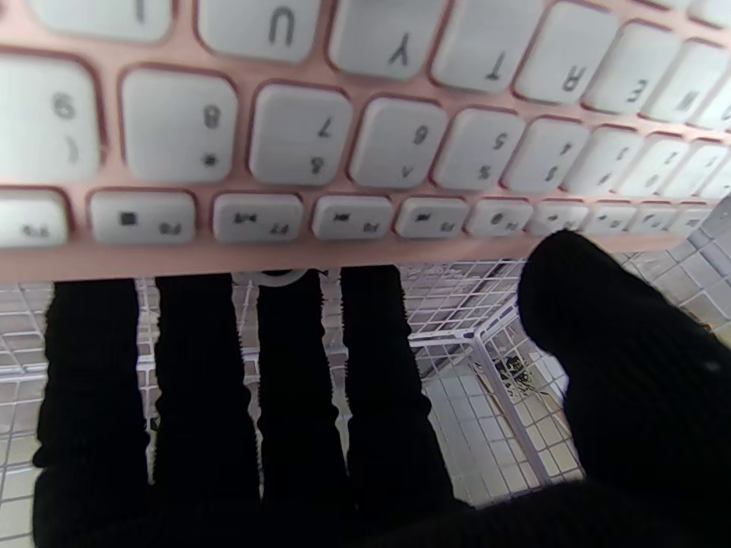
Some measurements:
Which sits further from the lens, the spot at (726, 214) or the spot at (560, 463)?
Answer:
the spot at (560, 463)
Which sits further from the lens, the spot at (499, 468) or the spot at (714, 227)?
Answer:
the spot at (499, 468)
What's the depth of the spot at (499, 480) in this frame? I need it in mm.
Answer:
366 mm
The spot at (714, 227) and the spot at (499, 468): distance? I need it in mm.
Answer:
246 mm
